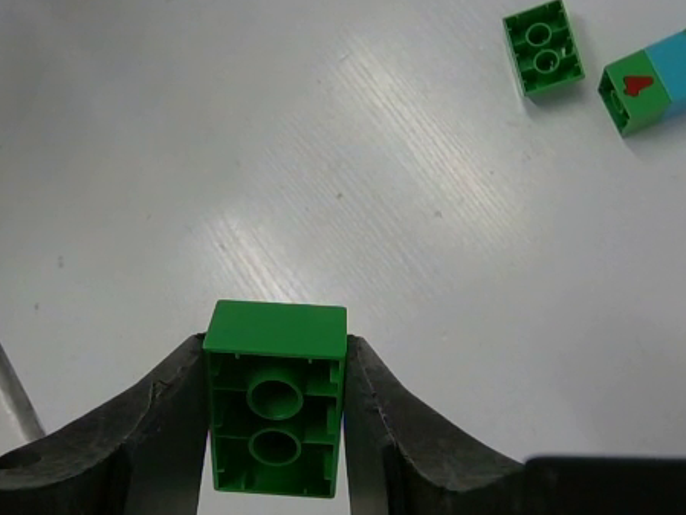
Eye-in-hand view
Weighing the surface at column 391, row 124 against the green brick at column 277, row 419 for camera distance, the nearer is the green brick at column 277, row 419.
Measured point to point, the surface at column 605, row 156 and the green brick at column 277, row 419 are two hundred seventy-two millimetres apart.
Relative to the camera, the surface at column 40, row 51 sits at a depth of four hundred seventy millimetres.
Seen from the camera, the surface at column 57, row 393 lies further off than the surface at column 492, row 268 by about seventy-seven millimetres.
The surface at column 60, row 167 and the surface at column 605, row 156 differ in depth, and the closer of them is the surface at column 605, row 156.
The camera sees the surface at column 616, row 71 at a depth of three hundred sixteen millimetres.
